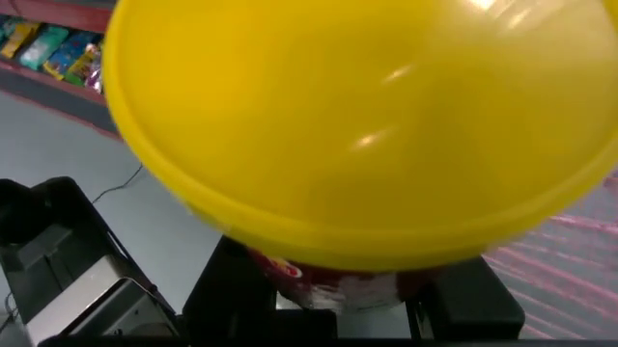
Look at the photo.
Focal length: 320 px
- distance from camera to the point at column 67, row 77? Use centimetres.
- 119.7 cm
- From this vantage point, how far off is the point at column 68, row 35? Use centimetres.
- 130.4 cm
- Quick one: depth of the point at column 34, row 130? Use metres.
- 1.813 m
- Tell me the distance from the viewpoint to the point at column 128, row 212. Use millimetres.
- 1468 mm
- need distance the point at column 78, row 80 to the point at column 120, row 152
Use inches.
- 18.7 in
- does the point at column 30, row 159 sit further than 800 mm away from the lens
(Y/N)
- Y
